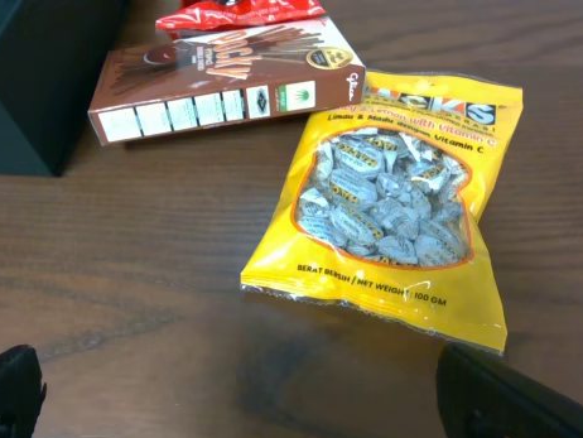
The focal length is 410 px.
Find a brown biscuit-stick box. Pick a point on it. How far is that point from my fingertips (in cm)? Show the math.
Where the fingertips would meet: pixel (231, 375), depth ≈ 9.5 cm
Brown biscuit-stick box: pixel (229, 77), depth ≈ 21.8 cm
Ahead = object depth - fingertip depth = 21.8 - 9.5 = 12.3 cm
Right of the fingertips ≈ -0.1 cm
Down from the fingertips ≈ -11.3 cm
Total distance = √(ahead² + right² + down²) = √(12.3² + (-0.1)² + (-11.3)²) = 16.7 cm
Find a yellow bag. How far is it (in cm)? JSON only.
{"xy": [371, 245], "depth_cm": 17.9}
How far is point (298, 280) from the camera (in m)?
0.184
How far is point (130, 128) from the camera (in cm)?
22.3
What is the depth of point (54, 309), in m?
0.200
